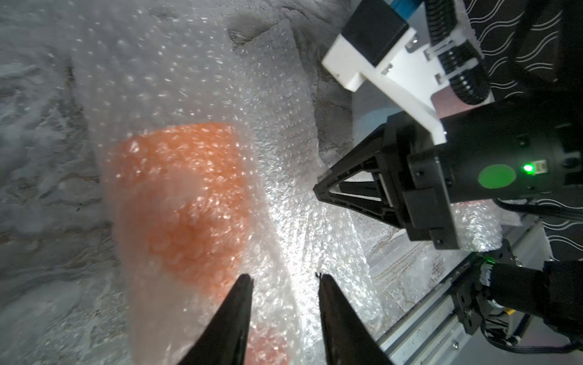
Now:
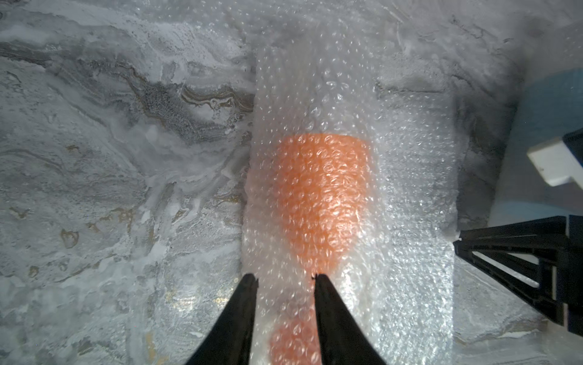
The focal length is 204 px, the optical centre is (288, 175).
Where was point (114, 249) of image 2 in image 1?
out of view
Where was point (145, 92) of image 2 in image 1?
out of view
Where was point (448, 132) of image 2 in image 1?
[293, 67]
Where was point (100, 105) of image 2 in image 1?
out of view
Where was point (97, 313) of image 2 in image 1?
out of view
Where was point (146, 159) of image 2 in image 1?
out of view
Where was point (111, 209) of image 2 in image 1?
out of view
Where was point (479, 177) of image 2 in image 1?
[336, 104]
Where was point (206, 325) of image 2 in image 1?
out of view
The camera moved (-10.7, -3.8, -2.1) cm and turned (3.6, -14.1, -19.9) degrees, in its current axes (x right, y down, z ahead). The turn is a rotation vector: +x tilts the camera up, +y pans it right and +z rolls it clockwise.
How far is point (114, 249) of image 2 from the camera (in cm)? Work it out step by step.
In image 1: out of view, so can't triangulate
Estimated depth ≈ 18.6 cm
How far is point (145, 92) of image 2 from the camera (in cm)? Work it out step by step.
In image 1: out of view, so can't triangulate
Estimated depth ≈ 20.3 cm
